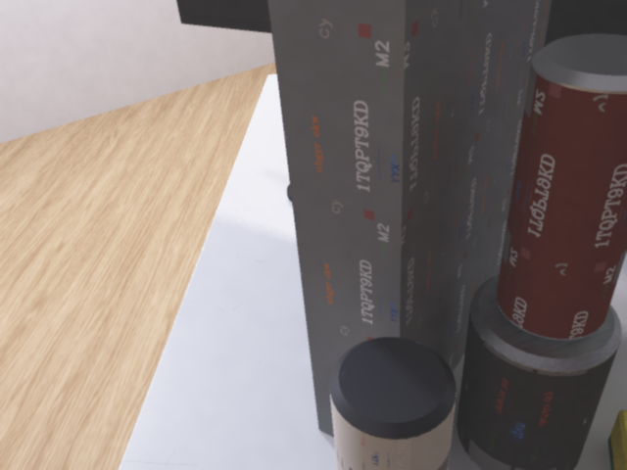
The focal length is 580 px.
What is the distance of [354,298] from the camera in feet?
0.93

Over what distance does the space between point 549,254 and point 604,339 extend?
6.4cm

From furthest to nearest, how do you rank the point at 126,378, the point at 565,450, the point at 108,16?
1. the point at 108,16
2. the point at 126,378
3. the point at 565,450

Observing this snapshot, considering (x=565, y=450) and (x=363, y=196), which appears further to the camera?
(x=565, y=450)

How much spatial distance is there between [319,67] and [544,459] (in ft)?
0.80

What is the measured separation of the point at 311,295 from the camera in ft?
0.99

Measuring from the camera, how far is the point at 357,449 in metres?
0.24

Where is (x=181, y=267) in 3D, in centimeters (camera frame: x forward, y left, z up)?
(179.6, 40.9, -10.2)

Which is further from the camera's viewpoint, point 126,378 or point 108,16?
point 108,16

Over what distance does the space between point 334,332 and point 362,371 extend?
6.5cm

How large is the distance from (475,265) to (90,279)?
5.319 feet

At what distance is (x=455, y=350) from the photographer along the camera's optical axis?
0.39 meters

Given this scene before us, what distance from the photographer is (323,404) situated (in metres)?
0.36

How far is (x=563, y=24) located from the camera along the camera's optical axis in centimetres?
44.9

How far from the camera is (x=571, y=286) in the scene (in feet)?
0.84

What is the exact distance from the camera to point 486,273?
40.8 centimetres

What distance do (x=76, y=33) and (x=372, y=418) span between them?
2757 millimetres

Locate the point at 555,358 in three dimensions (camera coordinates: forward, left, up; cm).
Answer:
(27.4, -11.5, -5.9)

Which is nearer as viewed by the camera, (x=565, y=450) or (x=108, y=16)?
(x=565, y=450)

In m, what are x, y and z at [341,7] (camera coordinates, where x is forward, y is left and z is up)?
(0.202, -0.010, 0.080)

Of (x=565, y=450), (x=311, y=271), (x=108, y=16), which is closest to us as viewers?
(x=311, y=271)

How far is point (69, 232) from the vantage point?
200.0 centimetres

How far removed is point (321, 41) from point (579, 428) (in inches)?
9.43
